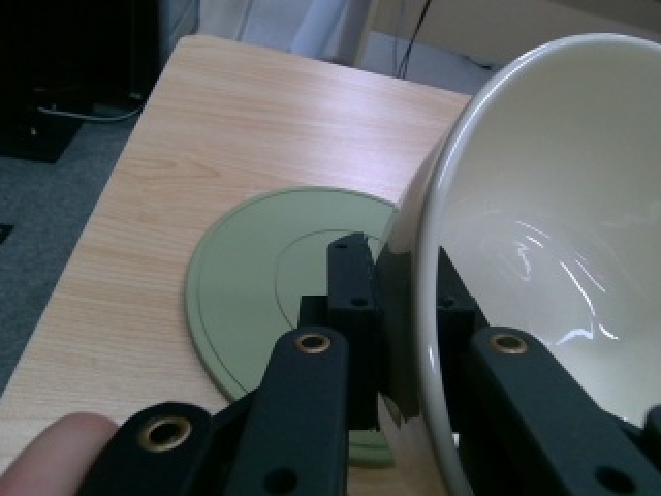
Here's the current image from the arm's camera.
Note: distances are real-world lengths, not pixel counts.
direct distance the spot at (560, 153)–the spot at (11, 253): 41.5in
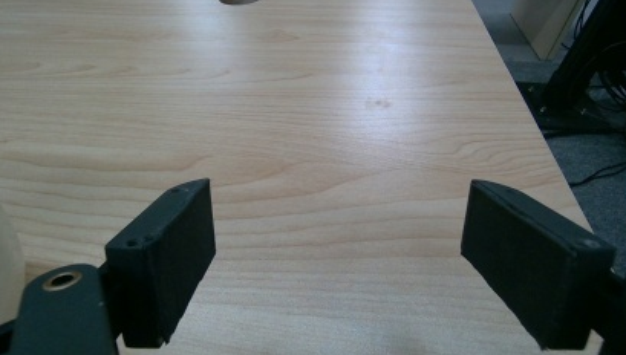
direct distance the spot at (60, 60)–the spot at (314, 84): 8.9in
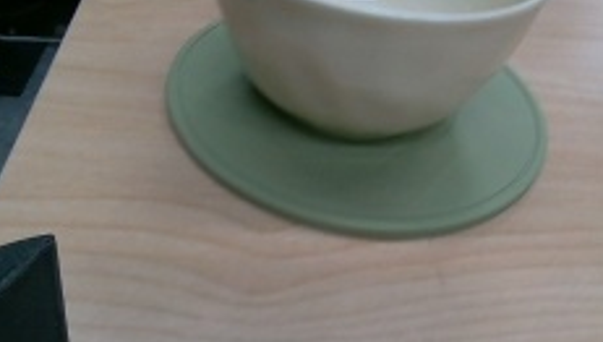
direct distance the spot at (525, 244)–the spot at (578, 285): 0.8in
